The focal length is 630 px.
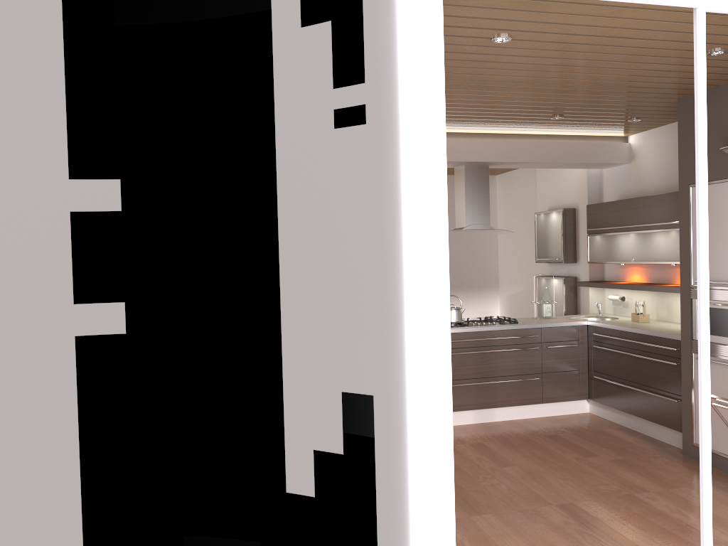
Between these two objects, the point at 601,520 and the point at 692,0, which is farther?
the point at 601,520

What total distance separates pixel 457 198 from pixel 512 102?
1.47 meters

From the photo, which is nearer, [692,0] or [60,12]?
[60,12]

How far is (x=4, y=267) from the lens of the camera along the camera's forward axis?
177cm

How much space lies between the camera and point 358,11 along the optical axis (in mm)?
2004

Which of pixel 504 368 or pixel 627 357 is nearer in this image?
pixel 627 357

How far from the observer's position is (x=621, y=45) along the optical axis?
3.45 meters

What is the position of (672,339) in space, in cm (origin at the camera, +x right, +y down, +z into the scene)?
(242, 52, 495)

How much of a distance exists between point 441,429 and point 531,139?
445 centimetres

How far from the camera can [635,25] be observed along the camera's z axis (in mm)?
3164

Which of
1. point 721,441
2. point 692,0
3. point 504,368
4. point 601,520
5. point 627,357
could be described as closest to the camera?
point 692,0

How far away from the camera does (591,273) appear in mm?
6701

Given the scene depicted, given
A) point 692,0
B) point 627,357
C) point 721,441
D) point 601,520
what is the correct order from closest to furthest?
point 692,0 → point 601,520 → point 721,441 → point 627,357

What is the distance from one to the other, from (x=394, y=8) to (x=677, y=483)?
3743 millimetres

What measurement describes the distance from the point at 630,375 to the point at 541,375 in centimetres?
81

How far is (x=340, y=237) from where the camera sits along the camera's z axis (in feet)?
6.57

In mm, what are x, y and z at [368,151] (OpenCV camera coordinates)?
(15, -388, 2020)

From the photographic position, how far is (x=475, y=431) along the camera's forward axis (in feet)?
18.4

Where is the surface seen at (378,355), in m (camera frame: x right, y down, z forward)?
(0.05, 0.27, 2.04)

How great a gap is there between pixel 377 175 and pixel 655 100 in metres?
3.63

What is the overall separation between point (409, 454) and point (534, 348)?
4.07 m

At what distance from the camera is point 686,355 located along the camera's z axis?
4.75m

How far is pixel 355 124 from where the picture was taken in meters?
2.01
